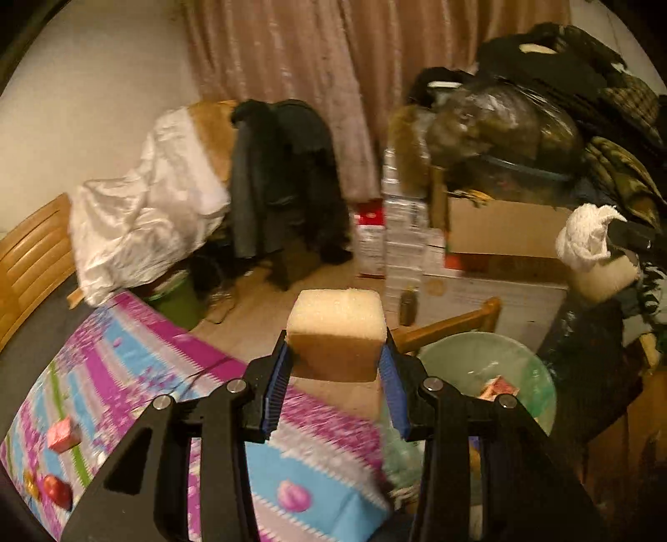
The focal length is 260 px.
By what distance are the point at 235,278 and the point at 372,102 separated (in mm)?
1338

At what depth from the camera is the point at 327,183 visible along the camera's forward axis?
1150 millimetres

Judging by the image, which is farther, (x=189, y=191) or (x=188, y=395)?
(x=189, y=191)

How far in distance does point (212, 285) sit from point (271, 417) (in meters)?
1.534

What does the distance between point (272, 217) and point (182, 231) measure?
1.583ft

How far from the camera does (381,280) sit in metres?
1.439

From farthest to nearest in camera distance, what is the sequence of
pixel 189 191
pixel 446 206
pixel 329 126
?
pixel 189 191
pixel 329 126
pixel 446 206

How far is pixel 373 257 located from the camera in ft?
4.531

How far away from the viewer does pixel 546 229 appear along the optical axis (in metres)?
0.468

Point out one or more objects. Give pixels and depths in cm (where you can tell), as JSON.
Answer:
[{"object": "small pink cube", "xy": [63, 436]}, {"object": "green bag", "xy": [533, 375], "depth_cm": 29.5}, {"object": "cardboard box", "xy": [504, 229], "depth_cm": 51.5}]

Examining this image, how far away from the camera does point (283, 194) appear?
3.523 feet

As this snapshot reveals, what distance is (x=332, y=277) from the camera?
1.533 meters

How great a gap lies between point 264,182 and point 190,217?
18.58 inches

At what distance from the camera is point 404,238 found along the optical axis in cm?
99.0

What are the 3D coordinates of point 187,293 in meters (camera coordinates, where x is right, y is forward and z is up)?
(-0.793, 1.203, -0.095)

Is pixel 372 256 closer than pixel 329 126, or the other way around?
pixel 329 126

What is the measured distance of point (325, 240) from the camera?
1.428m

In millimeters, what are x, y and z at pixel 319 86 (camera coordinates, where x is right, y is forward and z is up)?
(-86, 1059, 978)
